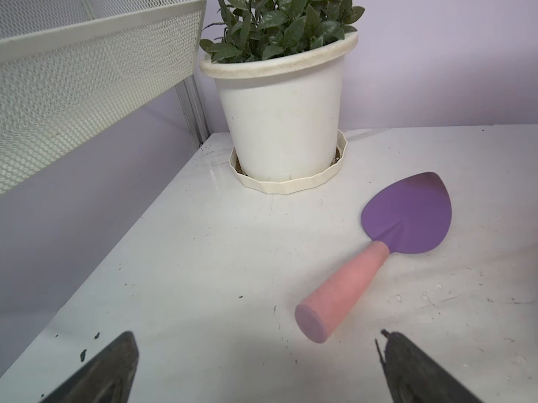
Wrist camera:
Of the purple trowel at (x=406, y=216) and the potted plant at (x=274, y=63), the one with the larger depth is the purple trowel.
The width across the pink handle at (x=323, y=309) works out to 25 mm.
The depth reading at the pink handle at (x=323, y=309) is 156 mm.
